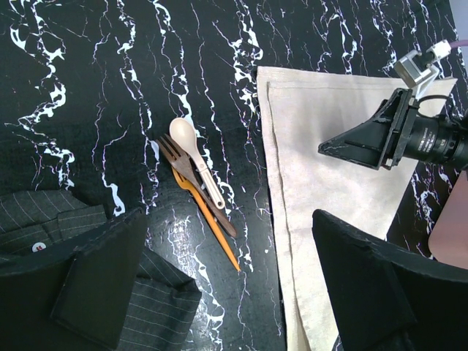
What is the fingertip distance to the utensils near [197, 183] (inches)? Measured at the fingertips, my distance to the utensils near [197, 183] is 9.1 inches.
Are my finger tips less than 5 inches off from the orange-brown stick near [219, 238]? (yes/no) no
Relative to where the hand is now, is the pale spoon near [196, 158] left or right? Relative to the gripper, the pale spoon near [196, 158] is on the left.
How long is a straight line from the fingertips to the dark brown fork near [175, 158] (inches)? Measured at the fingertips, my distance to the dark brown fork near [175, 158] is 9.0 inches.
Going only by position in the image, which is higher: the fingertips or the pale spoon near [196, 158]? In the image, the pale spoon near [196, 158] appears higher than the fingertips.
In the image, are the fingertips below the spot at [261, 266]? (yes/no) No.
